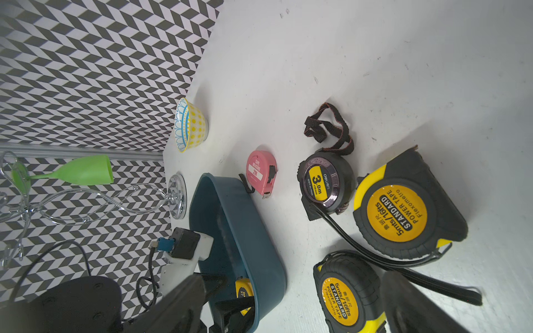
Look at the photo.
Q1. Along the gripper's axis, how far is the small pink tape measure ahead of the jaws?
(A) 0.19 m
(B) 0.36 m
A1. A

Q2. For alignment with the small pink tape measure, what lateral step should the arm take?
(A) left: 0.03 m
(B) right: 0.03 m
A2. A

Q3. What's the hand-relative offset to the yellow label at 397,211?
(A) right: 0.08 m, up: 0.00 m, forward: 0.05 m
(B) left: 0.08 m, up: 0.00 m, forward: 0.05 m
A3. A

